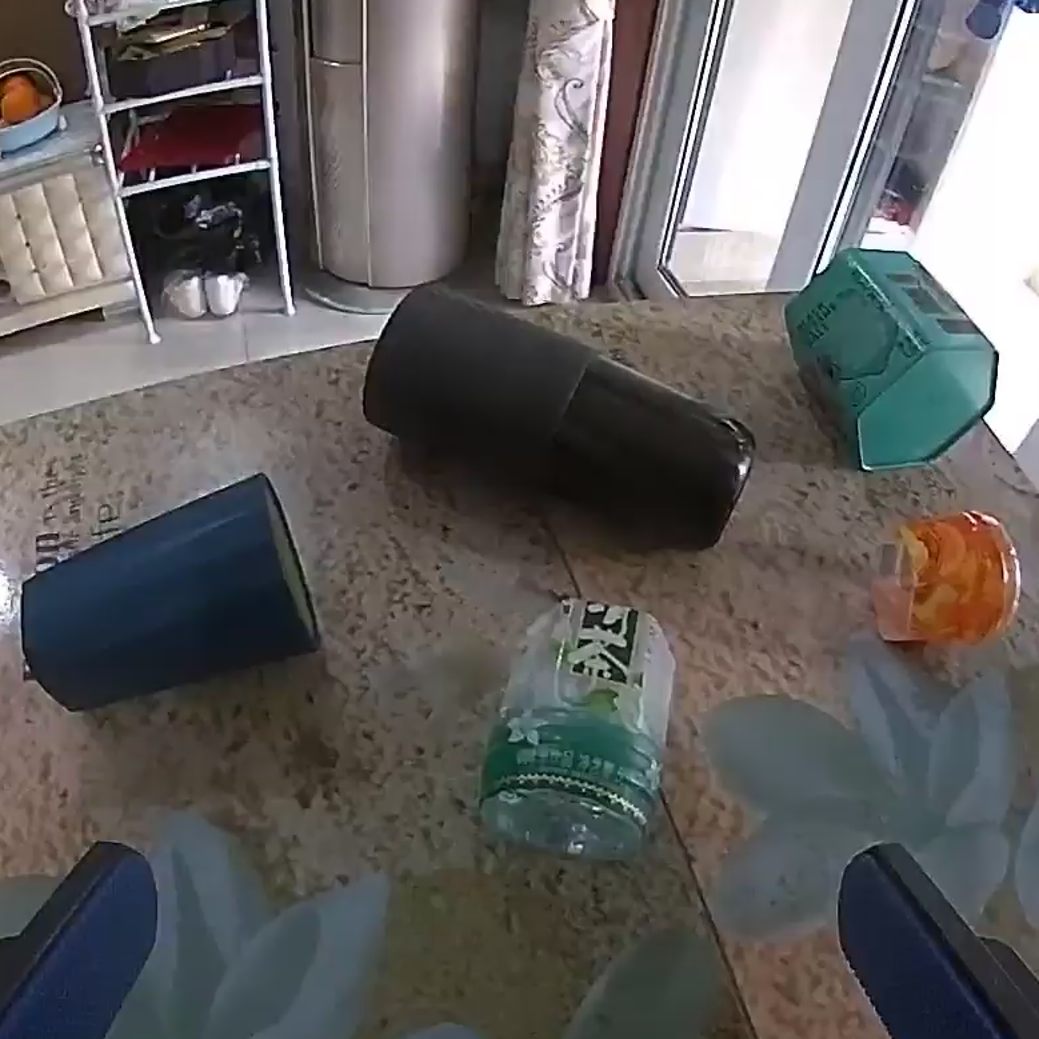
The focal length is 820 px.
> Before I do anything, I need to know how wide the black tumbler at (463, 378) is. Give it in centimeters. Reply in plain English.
The physical width of the black tumbler at (463, 378) comes out to 7.0 cm.
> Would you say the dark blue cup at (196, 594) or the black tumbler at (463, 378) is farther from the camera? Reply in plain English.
Comparing the dark blue cup at (196, 594) with the black tumbler at (463, 378), the object at greater depth is the black tumbler.
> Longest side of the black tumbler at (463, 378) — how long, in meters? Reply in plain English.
At full length, the black tumbler at (463, 378) measures close to 0.178 m.
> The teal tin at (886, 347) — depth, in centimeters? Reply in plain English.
The distance from the camera to the teal tin at (886, 347) is 38.1 cm.
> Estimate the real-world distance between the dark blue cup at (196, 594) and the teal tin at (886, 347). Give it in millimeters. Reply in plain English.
The distance from the dark blue cup at (196, 594) to the teal tin at (886, 347) is 354 mm.
